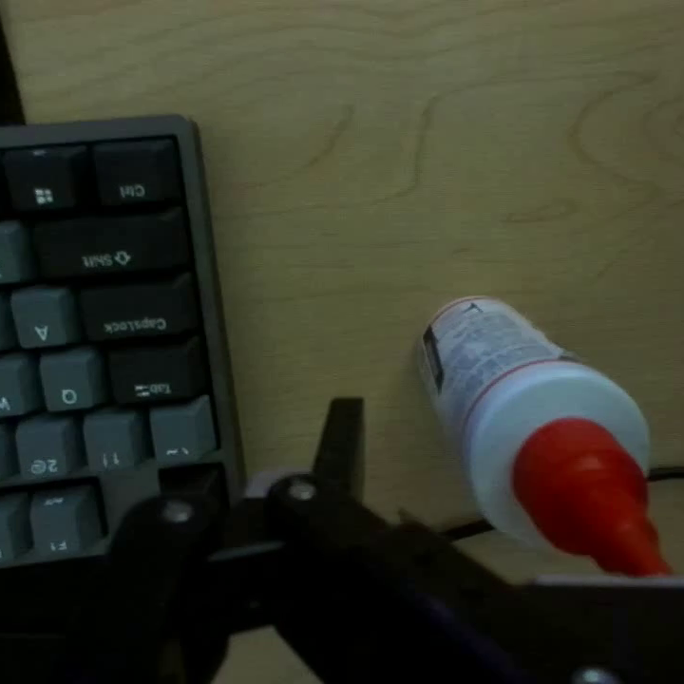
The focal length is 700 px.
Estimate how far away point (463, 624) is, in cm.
7.9
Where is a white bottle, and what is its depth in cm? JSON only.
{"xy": [492, 367], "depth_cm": 17.2}
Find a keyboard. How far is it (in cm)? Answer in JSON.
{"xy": [23, 333], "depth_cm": 20.5}
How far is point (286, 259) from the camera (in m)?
0.24
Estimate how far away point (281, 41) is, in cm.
22.4
